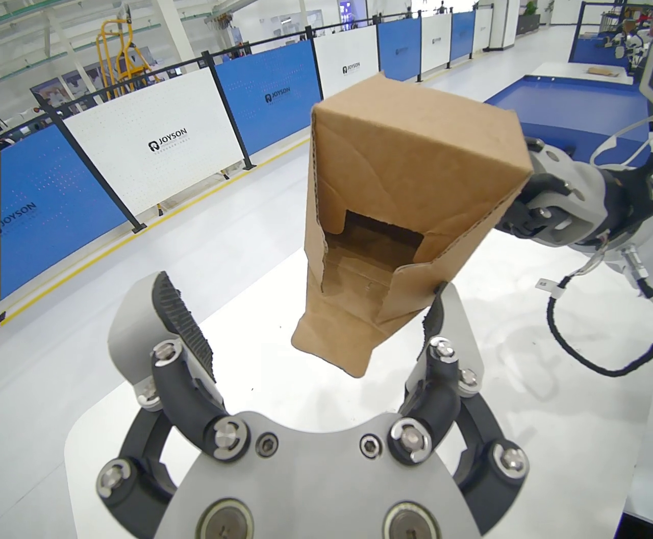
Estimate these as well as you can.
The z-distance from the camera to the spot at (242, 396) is 1 ft.
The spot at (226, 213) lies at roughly 7 ft from the camera.
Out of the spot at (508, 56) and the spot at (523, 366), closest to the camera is the spot at (523, 366).
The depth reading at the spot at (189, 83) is 7 ft.
